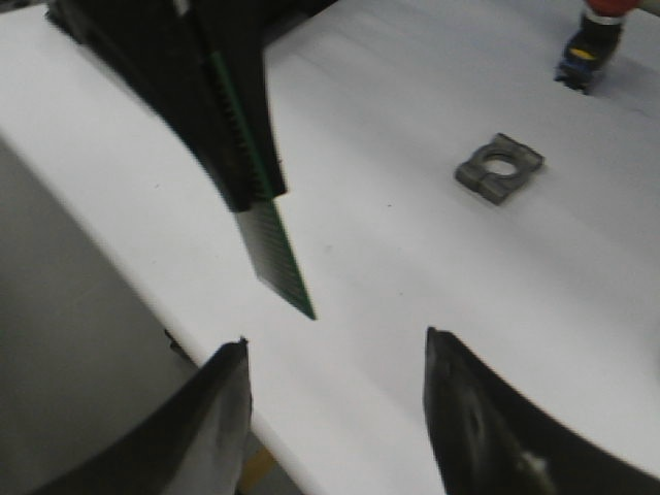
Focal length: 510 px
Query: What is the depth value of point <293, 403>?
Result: Point <293, 403> sits about 29.4 cm away.
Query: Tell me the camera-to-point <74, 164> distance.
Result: Roughly 40.5 cm.
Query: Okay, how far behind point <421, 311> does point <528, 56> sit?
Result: by 12.0 cm
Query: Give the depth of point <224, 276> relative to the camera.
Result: Somewhere near 34.2 cm.
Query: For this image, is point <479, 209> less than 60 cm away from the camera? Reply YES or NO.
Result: YES
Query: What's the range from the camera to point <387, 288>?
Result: The depth is 33.1 cm.
